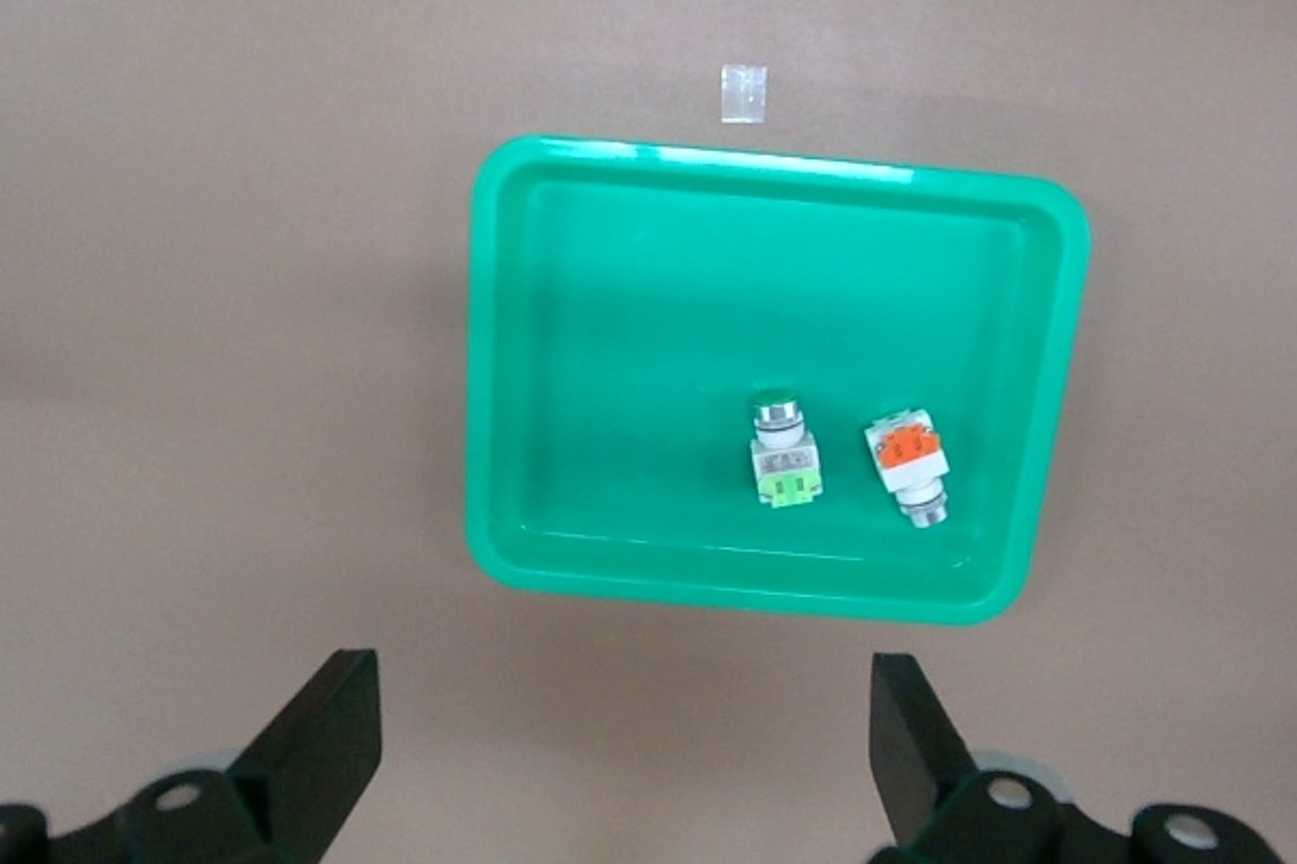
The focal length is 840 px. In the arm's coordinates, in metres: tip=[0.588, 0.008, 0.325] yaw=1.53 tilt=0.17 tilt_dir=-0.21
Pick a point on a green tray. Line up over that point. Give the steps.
Green tray: pixel (653, 283)
Spot straight below the gripper: (679, 316)
Error right in the image ≈ -0.015 m
Error up in the image ≈ 0.019 m
Image right, in the arm's axes = (cos(yaw), sin(yaw)) = (cos(1.53), sin(1.53)) = (0.041, 0.999)
Image up, in the arm's axes = (-sin(yaw), cos(yaw)) = (-0.999, 0.041)
Move = error right * image right + error up * image up = -0.015 * (0.041, 0.999) + 0.019 * (-0.999, 0.041) = (-0.020, -0.014) m
Goal = tip + move = (0.588, 0.008) + (-0.020, -0.014) = (0.568, -0.006) m
Distance to move = sqrt((-0.020)^2 + (-0.014)^2) = 0.024 m
Lined up before the move (within 0.02 m)? 0.024 >= 0.02, so no
